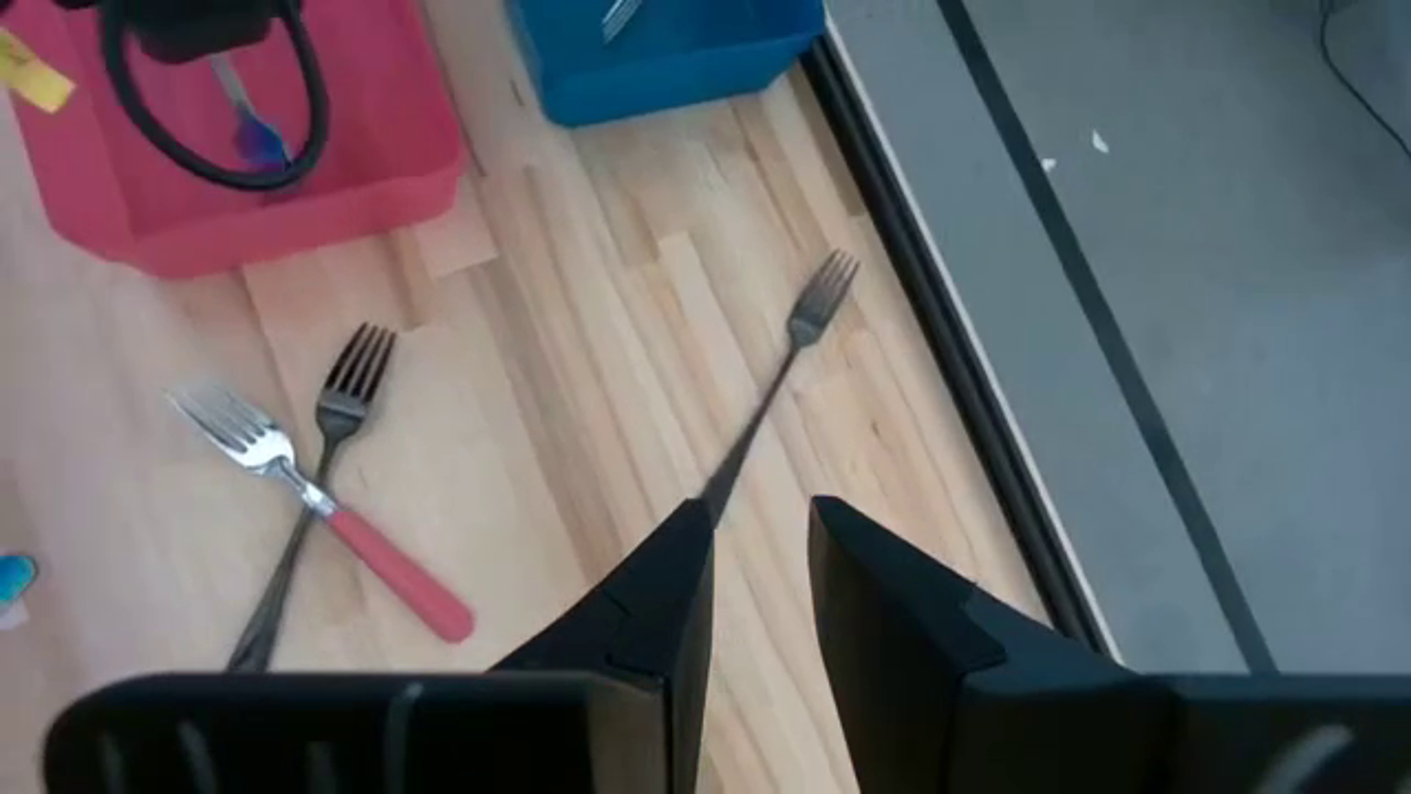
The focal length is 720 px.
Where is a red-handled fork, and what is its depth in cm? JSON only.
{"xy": [237, 426], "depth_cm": 37.6}
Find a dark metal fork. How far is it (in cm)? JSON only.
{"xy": [821, 298], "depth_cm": 47.8}
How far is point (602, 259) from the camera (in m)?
0.45
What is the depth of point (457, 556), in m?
0.40
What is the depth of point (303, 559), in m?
0.38
